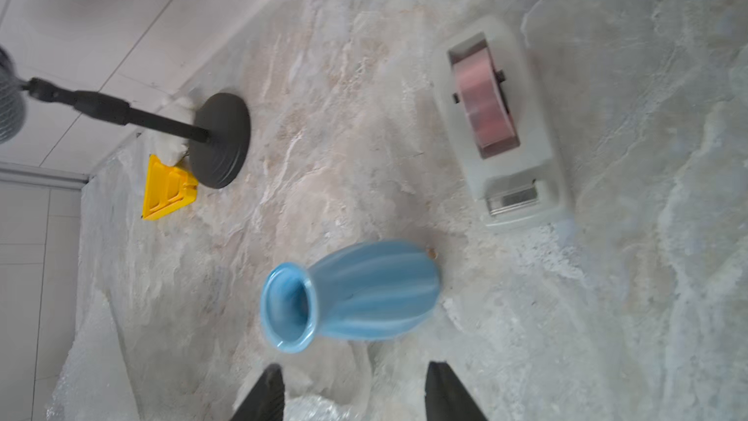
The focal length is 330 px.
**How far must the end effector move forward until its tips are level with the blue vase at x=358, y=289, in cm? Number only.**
7.1

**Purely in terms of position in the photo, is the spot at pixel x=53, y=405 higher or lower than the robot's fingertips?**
lower

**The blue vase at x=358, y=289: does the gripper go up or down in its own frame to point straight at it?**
down

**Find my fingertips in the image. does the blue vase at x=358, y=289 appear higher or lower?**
higher

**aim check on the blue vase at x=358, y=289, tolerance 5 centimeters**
yes

